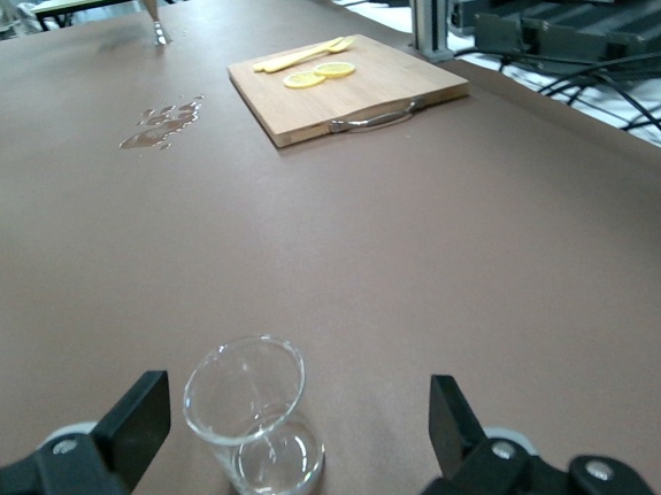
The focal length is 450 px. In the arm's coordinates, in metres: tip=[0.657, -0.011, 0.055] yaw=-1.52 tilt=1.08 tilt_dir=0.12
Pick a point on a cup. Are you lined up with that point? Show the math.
Cup: pixel (244, 391)
Going straight down, the gripper lands at: (329, 464)
Offset right in the image ≈ -0.045 m
Offset up in the image ≈ 0.042 m
Image right, in the arm's axes = (cos(yaw), sin(yaw)) = (cos(-1.52), sin(-1.52)) = (0.051, -0.999)
Image up, in the arm's axes = (-sin(yaw), cos(yaw)) = (0.999, 0.051)
Move = offset right × image right + offset up × image up = -0.045 × (0.051, -0.999) + 0.042 × (0.999, 0.051) = (0.040, 0.047) m
Target = tip + move = (0.657, -0.011) + (0.040, 0.047) = (0.697, 0.036) m
Distance to move = √(0.040² + 0.047²) = 0.062 m
Lined up (within 0.02 m)? 0.062 ≥ 0.02, so no
